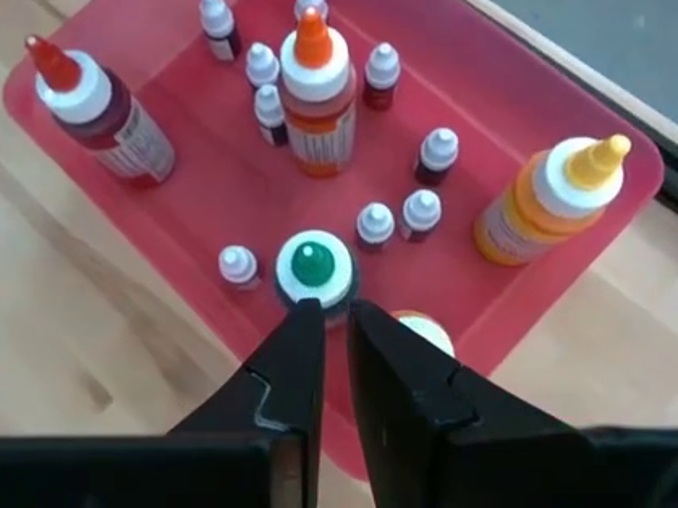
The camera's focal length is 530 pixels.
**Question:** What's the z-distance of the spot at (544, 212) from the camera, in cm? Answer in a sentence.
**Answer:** The camera sees the spot at (544, 212) at a depth of 20.7 cm.

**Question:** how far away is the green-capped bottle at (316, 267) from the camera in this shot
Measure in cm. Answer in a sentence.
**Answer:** From the lens, the green-capped bottle at (316, 267) is about 18.3 cm away.

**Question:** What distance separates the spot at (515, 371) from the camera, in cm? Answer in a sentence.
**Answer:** Looking through the camera, the spot at (515, 371) is about 27.6 cm away.

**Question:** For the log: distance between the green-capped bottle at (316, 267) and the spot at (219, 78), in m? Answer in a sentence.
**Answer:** A straight line from the green-capped bottle at (316, 267) to the spot at (219, 78) would be 0.181 m long.

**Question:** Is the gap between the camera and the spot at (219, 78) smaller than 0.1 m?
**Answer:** no

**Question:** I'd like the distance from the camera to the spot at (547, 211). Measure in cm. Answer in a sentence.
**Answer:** The distance from the camera to the spot at (547, 211) is 20.5 cm.

